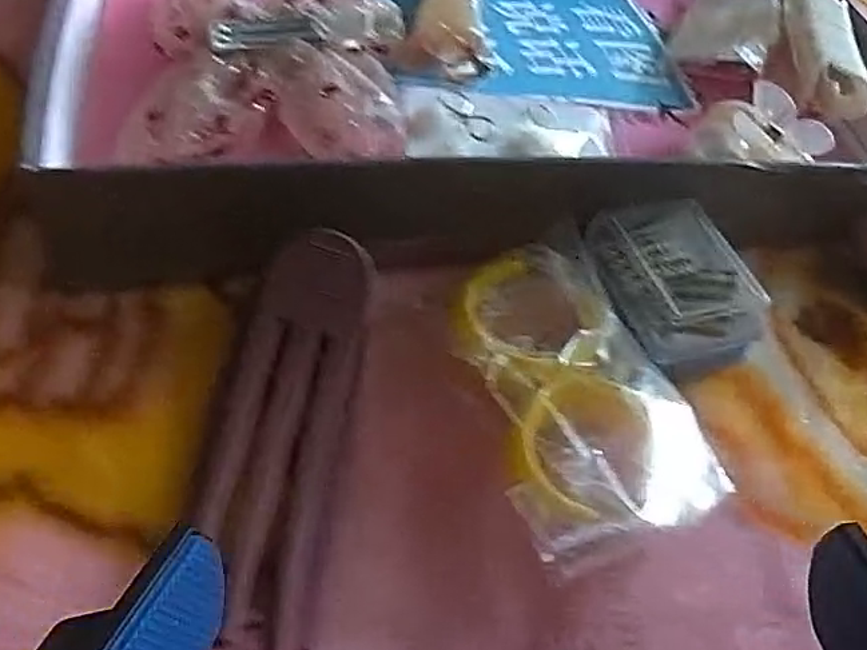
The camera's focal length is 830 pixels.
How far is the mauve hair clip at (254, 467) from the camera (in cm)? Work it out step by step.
Real span ≈ 2.7 cm
Endpoints: (209, 460), (334, 481)
Span in the image = √((334 − 209)² + (481 − 460)²) = 127 px
Distance from the camera = focal length × real span ÷ span in the image = 830 × 2.7 ÷ 127 = 17.6 cm
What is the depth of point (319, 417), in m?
0.175
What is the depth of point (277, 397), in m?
0.173
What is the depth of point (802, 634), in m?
0.179
